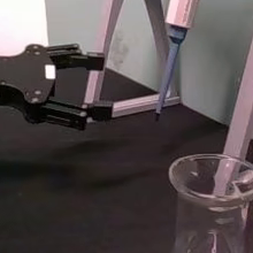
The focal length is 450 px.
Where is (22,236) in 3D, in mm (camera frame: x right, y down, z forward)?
(-90, 97, 411)

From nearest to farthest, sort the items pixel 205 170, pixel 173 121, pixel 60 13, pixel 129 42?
1. pixel 205 170
2. pixel 173 121
3. pixel 129 42
4. pixel 60 13

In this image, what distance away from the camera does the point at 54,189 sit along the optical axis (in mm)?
487

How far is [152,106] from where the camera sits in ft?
2.340

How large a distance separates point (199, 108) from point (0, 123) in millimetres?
290

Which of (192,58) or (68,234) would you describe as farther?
(192,58)

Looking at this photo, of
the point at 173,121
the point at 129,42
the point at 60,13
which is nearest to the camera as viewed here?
the point at 173,121

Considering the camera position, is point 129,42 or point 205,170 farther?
point 129,42

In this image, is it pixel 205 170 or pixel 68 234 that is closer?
pixel 205 170

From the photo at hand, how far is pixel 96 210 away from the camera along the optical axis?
0.445 metres

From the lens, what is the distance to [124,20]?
0.847 meters

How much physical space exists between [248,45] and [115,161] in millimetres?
233

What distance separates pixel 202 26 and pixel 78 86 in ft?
0.849

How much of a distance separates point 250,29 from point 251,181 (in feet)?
1.347

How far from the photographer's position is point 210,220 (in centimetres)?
19.8

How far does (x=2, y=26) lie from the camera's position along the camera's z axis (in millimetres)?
1108

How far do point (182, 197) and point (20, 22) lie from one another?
0.998 meters

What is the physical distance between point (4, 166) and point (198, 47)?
12.83 inches

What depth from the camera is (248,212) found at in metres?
0.441

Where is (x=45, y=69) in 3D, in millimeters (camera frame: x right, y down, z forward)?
(-73, -52, 437)

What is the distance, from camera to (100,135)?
61.6 cm

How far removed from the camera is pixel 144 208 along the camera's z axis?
1.468 feet

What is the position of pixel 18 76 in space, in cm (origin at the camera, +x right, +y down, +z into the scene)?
(-9.4, -4.4, 42.4)
